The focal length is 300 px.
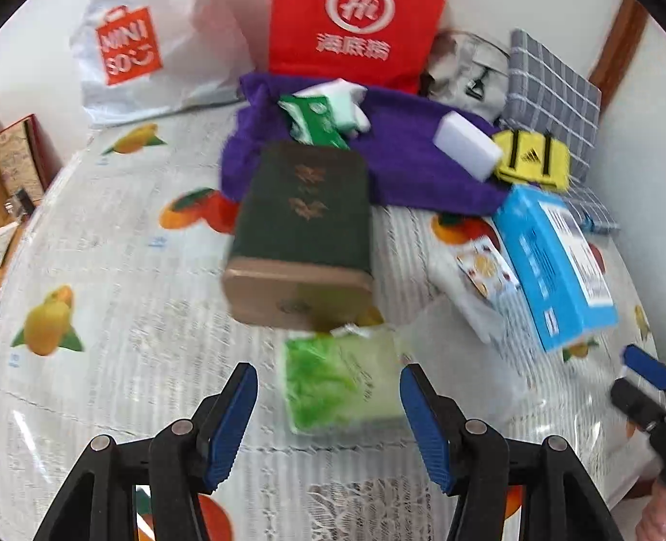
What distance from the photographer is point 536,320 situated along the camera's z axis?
0.227 meters

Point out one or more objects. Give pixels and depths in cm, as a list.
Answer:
- white sponge block (466, 145): 30.4 cm
- fruit-print tablecloth (93, 272): 18.7 cm
- green tissue pack (341, 383): 15.0 cm
- grey bag (469, 65): 35.5 cm
- white cloth (343, 99): 30.3 cm
- yellow pouch (531, 162): 29.1 cm

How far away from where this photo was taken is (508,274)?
25.5cm

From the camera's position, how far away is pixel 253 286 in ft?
0.482

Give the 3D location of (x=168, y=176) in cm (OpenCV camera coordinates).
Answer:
(-16.4, -9.8, 25.6)

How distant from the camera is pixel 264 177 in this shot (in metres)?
0.179

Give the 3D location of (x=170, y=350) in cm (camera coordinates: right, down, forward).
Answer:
(-10.7, 5.1, 16.8)

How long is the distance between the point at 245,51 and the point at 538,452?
1.557 ft

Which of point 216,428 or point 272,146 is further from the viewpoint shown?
point 272,146

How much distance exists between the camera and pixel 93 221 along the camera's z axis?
213 millimetres

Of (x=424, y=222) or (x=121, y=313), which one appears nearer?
(x=121, y=313)

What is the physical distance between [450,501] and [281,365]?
5.87 inches

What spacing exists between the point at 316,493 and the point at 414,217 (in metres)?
0.240

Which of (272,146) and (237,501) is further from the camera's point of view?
(272,146)

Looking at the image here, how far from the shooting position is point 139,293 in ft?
0.611

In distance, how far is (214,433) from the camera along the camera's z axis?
2.70 inches

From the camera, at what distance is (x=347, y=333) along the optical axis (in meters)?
0.175

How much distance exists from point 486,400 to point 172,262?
260mm
